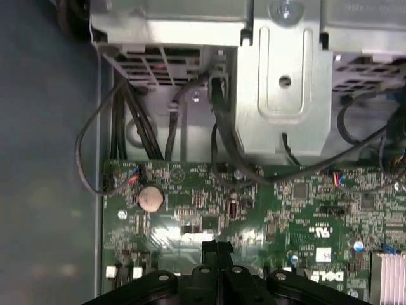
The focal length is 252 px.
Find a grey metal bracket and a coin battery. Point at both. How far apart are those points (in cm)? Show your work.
Grey metal bracket: pixel (282, 83), depth ≈ 12.6 cm
Coin battery: pixel (150, 199), depth ≈ 20.1 cm
Offset across the image ≈ 10.9 cm
Depth offset = 20.1 − 12.6 = 7.5 cm
Distance = √(offset across the image² + depth offset²) = √(10.9² + 7.5²) = 13.2 cm
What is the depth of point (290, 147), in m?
0.126
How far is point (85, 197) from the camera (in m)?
0.181
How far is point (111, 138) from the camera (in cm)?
21.9
